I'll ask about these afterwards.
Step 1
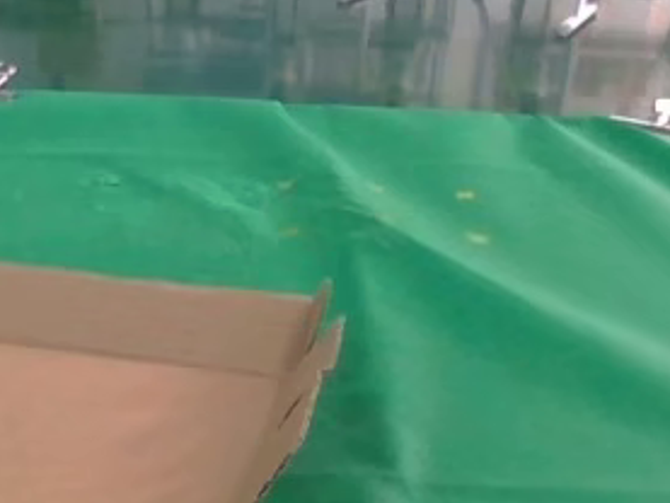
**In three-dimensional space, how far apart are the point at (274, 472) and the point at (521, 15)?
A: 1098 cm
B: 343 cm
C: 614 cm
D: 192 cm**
B

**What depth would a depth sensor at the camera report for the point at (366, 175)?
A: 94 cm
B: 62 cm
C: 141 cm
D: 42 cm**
B

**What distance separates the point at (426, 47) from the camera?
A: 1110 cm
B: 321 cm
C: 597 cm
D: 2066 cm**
B

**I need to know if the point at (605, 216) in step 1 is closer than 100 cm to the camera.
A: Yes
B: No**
A

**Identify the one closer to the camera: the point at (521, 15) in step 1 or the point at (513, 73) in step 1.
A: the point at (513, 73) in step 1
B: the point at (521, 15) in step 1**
A

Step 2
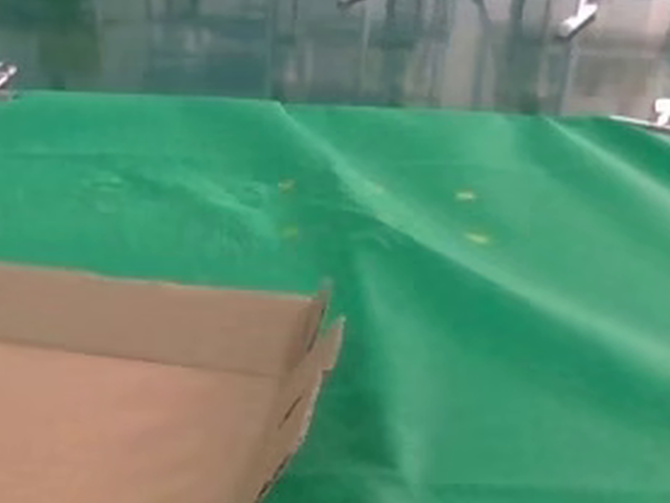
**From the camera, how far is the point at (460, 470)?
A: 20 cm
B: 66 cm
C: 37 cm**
C

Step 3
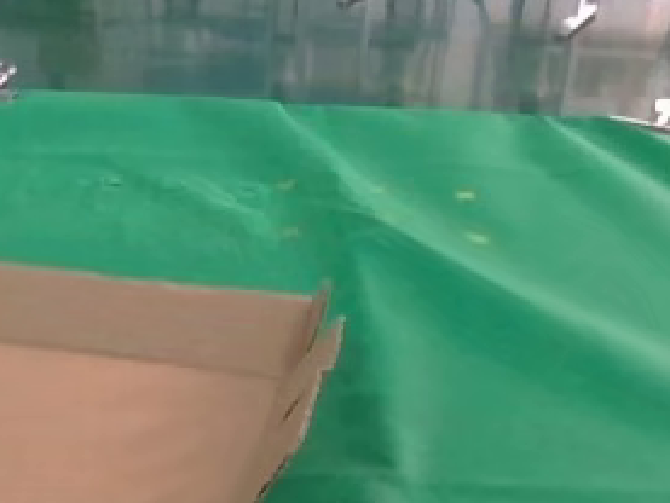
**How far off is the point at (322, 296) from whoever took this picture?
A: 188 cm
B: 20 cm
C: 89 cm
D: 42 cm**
D

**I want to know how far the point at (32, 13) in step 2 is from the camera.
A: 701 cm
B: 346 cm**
B

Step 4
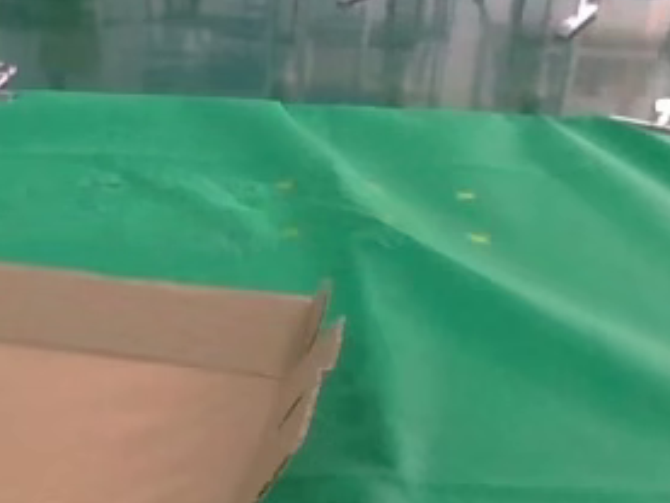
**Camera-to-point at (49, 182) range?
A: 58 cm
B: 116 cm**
A

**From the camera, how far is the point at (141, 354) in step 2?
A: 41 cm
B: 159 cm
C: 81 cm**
A

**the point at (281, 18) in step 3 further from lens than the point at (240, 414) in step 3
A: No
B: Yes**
B

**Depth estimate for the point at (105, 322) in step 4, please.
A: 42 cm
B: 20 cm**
A

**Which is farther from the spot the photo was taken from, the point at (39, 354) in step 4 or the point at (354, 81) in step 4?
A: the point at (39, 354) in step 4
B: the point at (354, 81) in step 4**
B

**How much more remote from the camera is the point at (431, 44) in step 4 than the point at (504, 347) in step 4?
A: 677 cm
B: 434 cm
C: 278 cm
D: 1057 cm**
C

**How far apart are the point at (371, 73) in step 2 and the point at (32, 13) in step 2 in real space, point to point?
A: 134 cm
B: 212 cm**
A

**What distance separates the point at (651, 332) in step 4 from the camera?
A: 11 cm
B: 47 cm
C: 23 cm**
B

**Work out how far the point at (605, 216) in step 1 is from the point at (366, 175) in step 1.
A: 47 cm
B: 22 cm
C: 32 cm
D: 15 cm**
D

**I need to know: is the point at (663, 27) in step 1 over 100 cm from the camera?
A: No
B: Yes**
B

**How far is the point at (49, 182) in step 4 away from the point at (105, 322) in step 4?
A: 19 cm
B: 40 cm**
A

